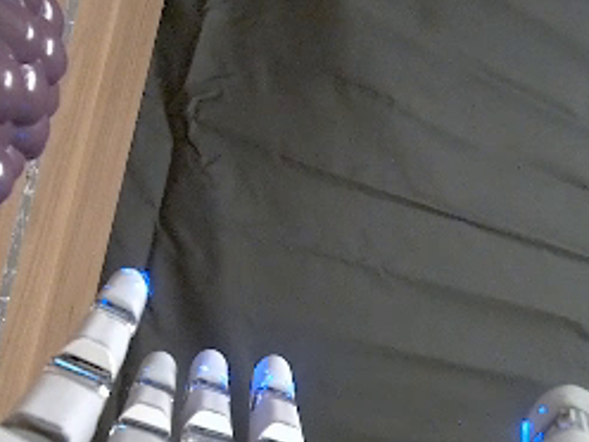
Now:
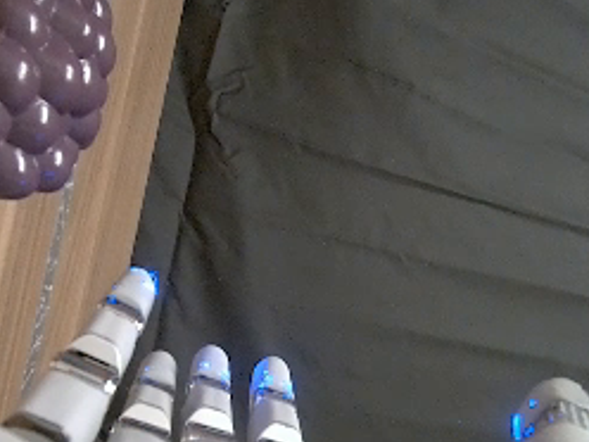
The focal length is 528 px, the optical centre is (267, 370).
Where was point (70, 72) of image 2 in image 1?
[9, 78]
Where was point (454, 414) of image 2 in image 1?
[430, 431]
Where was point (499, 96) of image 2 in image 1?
[480, 113]
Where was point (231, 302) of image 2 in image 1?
[206, 314]
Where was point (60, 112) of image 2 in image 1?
out of view
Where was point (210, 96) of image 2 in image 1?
[188, 102]
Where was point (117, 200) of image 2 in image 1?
[87, 207]
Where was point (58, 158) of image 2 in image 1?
out of view
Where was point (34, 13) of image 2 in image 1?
out of view
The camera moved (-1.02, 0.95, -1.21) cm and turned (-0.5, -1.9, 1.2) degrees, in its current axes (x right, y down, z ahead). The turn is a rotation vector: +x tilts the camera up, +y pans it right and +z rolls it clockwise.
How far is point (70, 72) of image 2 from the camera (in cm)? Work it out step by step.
In image 1: (9, 78)
Lens distortion: small, but non-square pixels can throw off triangulation
Depth by eye ≈ 18.0 cm
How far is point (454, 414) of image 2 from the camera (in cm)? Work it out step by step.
In image 1: (430, 431)
Lens distortion: small
With the camera's turn undone = (430, 431) rotated by (0.5, 1.9, -1.2) degrees = (450, 423)
Parallax in y = 423 - 414 = 9 px, too small to triangulate
Depth by eye ≈ 67.1 cm
